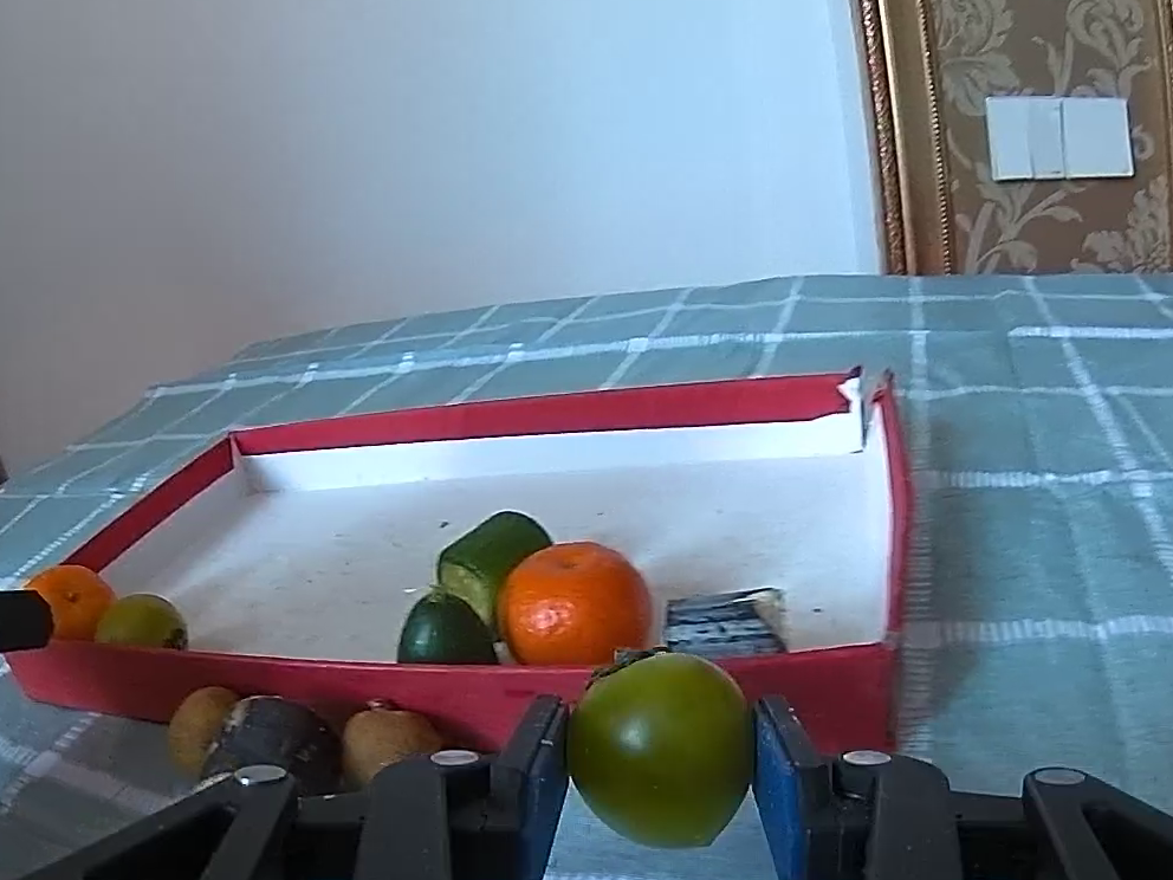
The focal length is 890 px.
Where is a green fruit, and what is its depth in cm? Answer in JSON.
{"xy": [656, 733], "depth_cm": 12.4}
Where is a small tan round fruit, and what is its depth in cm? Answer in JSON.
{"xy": [196, 723], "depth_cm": 21.2}
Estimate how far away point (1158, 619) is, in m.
0.233
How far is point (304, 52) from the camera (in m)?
0.844
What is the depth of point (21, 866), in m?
0.193
